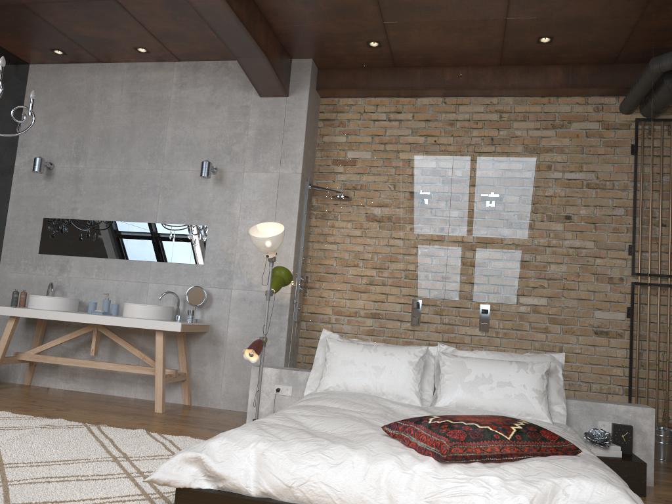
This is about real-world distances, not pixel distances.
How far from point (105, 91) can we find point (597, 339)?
5.20 metres

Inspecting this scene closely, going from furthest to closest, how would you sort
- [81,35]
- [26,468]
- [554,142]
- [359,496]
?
[81,35] → [554,142] → [26,468] → [359,496]

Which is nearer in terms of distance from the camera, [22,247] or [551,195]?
[551,195]

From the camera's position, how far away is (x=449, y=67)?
4.64m

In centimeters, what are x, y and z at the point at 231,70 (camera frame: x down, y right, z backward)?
(-180, -103, -576)

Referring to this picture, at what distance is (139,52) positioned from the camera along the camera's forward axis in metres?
5.77

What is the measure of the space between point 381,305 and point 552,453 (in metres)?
2.17

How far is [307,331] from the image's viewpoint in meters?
4.61

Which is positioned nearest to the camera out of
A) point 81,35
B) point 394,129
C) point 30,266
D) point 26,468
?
point 26,468

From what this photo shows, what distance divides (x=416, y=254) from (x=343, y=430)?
2.05 meters

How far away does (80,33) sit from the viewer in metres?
5.48

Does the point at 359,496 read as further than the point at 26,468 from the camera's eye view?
No

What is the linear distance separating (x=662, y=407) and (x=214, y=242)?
4.20 m

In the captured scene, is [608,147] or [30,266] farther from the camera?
[30,266]

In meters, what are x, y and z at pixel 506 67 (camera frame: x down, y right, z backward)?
(-1.44, 1.33, -4.54)

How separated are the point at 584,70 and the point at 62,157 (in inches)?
198

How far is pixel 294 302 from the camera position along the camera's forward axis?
466 centimetres

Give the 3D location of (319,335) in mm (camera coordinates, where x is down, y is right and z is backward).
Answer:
(654, -132, -4585)

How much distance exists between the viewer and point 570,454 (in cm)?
249

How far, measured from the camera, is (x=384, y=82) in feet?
15.6

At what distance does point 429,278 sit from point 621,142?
1723mm

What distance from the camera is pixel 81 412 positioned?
464 centimetres

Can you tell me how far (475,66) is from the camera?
181 inches
